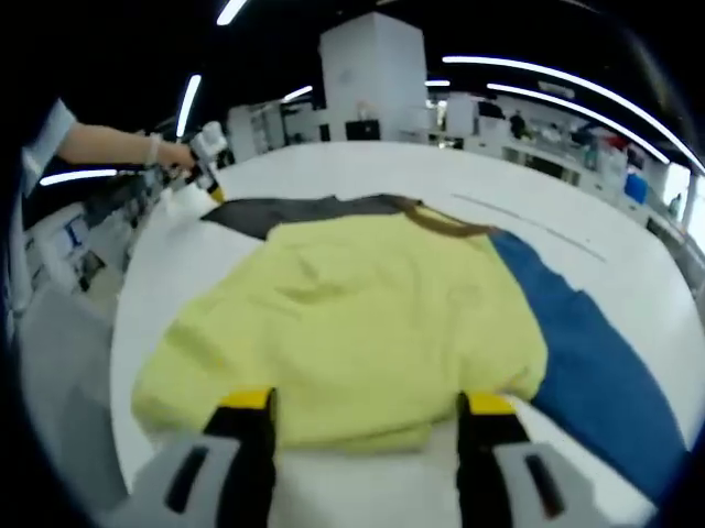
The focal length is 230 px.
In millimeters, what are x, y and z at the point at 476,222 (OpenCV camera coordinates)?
(158, -87, 287)

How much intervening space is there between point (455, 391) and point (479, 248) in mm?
170

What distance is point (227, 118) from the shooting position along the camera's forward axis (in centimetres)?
372.2

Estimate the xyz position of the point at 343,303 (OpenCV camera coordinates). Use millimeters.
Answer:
(-15, 14, 178)

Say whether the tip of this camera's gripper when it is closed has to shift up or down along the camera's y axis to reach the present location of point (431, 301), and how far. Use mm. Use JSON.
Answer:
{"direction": "up", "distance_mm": 42}

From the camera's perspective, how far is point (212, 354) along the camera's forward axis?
0.435ft

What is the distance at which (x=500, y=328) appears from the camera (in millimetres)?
142

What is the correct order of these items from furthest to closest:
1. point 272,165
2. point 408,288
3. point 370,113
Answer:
point 370,113 → point 272,165 → point 408,288

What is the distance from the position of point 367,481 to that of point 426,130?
9.071 feet

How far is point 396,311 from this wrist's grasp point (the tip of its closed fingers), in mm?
57

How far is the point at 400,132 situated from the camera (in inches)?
93.59

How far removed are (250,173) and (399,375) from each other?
95.0 centimetres

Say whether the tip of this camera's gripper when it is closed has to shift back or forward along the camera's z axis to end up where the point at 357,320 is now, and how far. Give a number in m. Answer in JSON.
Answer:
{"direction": "forward", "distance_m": 0.037}

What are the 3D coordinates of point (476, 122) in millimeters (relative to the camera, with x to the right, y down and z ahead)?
(1135, -1628, 1683)

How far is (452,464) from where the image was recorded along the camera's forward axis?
0.09 meters

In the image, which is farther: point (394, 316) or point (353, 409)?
point (394, 316)

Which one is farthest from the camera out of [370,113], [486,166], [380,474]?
[370,113]

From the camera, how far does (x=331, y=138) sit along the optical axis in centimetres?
280.2

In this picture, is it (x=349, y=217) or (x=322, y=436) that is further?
(x=349, y=217)

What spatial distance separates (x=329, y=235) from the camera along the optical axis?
0.866 ft

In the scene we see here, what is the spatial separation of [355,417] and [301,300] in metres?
0.10

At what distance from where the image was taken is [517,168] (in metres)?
0.63

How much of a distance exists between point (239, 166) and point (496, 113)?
4.06 meters

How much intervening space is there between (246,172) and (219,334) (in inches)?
37.82

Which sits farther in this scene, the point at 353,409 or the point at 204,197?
the point at 204,197

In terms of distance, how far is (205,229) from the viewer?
1.208 ft

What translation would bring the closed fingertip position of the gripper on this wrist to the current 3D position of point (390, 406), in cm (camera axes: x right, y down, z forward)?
(0.3, 0.7, -2.1)
